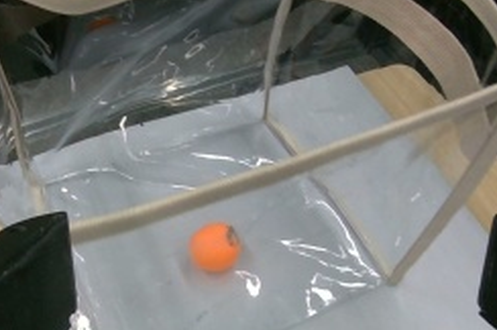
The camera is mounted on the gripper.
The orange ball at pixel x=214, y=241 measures 4.2cm across.
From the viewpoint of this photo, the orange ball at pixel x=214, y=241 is 35.9cm away.
